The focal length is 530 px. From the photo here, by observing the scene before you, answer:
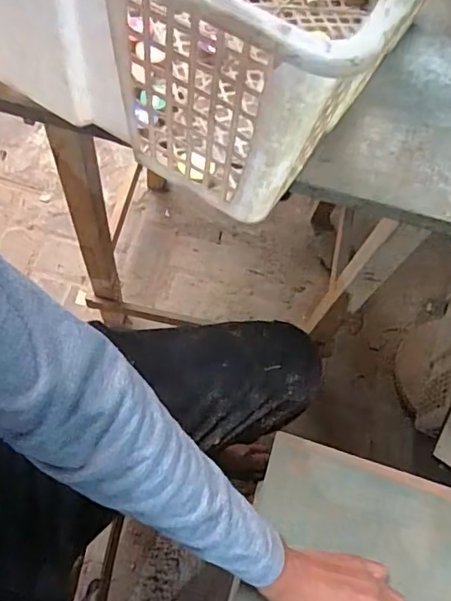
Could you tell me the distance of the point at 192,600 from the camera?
93.3cm

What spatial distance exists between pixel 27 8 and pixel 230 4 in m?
0.157

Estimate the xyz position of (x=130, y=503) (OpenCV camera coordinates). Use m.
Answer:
(-0.075, 0.154, 0.387)

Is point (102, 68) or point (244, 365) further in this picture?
point (244, 365)

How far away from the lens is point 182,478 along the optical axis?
15.61 inches

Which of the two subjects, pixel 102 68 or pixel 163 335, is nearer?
pixel 102 68

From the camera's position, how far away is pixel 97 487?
1.234 ft

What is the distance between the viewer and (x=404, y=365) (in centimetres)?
119.0

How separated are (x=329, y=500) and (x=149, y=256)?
81.0 centimetres

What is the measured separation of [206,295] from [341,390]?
0.371 meters

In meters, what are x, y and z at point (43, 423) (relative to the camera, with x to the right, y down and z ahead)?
(-0.117, 0.079, 0.320)

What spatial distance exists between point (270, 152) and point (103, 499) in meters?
0.276

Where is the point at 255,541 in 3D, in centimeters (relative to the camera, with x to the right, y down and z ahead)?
(2.0, 19.7, 42.9)

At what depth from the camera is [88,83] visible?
35.5 cm

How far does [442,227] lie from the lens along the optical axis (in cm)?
43.1

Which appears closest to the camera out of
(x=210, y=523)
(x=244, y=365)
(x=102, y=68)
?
(x=102, y=68)

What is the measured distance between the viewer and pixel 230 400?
1.808 feet

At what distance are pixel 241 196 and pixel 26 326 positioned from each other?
6.32 inches

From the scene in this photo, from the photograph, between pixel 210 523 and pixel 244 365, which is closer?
pixel 210 523

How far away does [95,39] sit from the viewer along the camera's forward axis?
31.6cm

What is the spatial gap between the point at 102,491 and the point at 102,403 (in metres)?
0.077

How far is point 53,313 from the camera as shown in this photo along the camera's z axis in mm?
326

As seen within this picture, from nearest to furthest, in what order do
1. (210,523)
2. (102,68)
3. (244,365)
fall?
(102,68) < (210,523) < (244,365)
